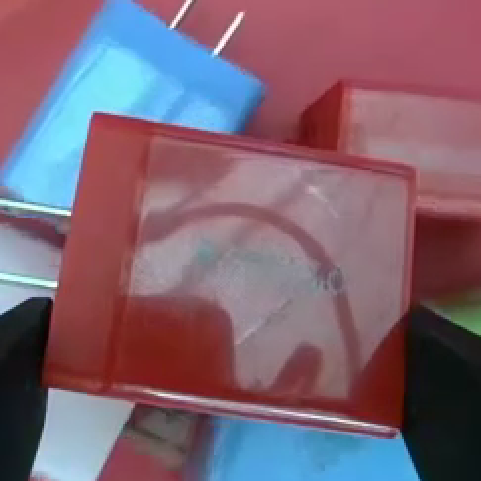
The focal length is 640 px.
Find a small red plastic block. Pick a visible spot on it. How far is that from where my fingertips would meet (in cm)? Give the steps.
Where the fingertips would meet: pixel (215, 328), depth: about 11.0 cm
Small red plastic block: pixel (236, 278), depth: about 9.9 cm
Forward = object depth - fingertip depth = 9.9 - 11.0 = -1.1 cm
Right of the fingertips: about 0.2 cm
Down from the fingertips: about -0.9 cm
Distance = sqrt(forward^2 + right^2 + down^2) = sqrt((-1.1)^2 + 0.2^2 + (-0.9)^2) = 1.4 cm
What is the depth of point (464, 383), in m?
0.081
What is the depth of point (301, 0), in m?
0.182
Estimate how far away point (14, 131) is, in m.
0.182
